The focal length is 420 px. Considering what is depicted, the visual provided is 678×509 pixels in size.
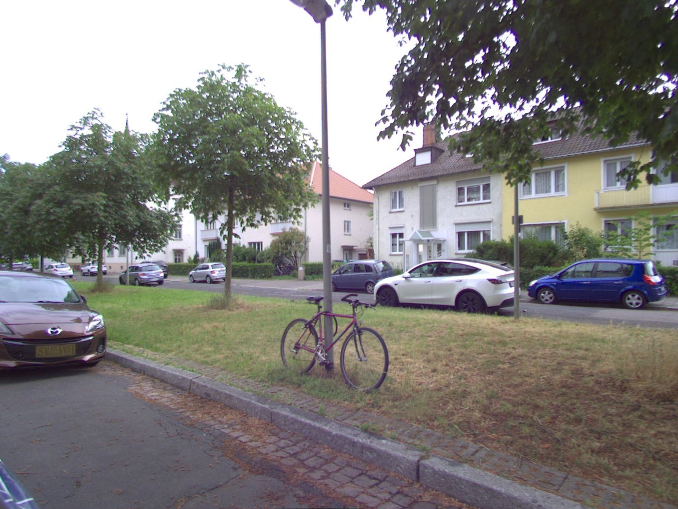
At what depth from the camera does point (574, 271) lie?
15320 millimetres

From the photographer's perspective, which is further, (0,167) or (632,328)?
(0,167)

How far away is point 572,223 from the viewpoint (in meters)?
22.6

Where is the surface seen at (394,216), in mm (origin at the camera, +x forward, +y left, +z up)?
(30103, -3921, 2656)

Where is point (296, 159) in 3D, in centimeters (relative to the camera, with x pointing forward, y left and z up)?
(1208, 123, 264)

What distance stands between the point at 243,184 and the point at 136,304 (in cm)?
492

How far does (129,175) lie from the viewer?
57.1 feet

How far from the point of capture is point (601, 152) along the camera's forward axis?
21708 mm

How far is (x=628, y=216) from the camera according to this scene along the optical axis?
69.6 ft

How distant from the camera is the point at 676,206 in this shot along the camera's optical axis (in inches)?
732

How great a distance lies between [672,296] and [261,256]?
28684 mm

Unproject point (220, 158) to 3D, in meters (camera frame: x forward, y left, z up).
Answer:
(10.84, 3.08, 2.42)

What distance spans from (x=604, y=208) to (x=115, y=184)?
23.2 meters

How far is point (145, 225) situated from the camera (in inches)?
747

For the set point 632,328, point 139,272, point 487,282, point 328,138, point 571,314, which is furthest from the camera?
point 139,272

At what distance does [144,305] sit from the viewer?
10819 mm

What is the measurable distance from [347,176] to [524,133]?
36917 millimetres

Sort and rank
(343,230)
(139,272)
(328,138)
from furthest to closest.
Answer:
1. (343,230)
2. (139,272)
3. (328,138)

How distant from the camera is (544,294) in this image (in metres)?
16.0

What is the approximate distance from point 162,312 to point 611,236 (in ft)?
66.2

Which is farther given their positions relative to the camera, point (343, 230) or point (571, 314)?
point (343, 230)

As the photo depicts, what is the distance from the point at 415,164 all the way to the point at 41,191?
72.4 ft

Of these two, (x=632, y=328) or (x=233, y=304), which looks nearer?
(x=632, y=328)
